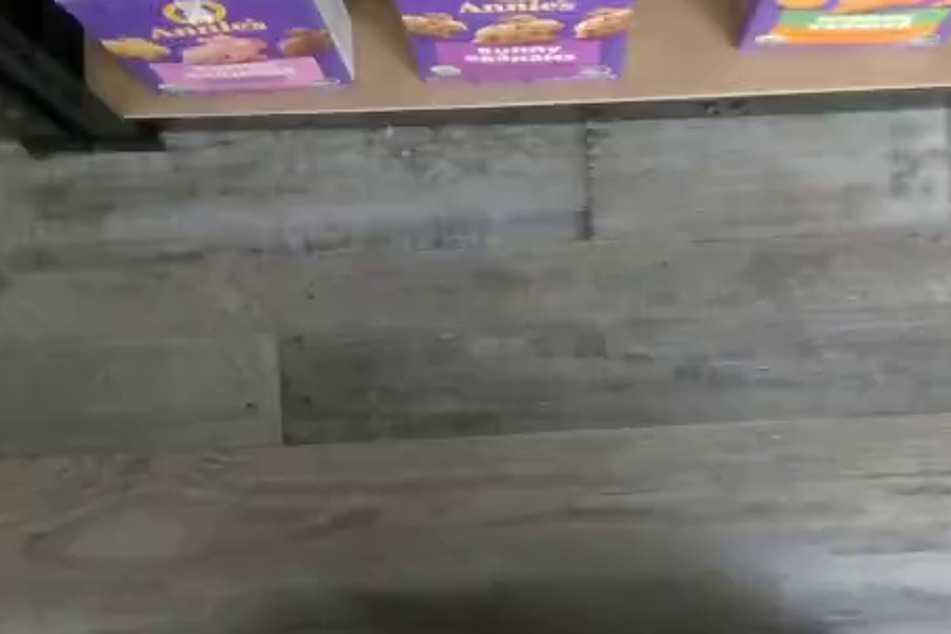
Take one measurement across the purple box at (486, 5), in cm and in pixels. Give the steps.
Physical size ≈ 13.7 cm
Edges: (398, 5), (634, 5)
Apparent size = 634 - 398 = 236 px
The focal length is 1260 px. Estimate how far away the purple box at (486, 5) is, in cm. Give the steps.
Distance from the camera = focal length · physical size / apparent size = 1260 · 13.7 / 236 = 73.1 cm
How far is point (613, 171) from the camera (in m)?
0.951
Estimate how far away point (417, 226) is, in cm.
95.5
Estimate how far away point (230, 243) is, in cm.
96.1
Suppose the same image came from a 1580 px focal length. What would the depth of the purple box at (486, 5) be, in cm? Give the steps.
Distance from the camera = focal length · physical size / apparent size = 1580 · 13.7 / 236 = 91.7 cm
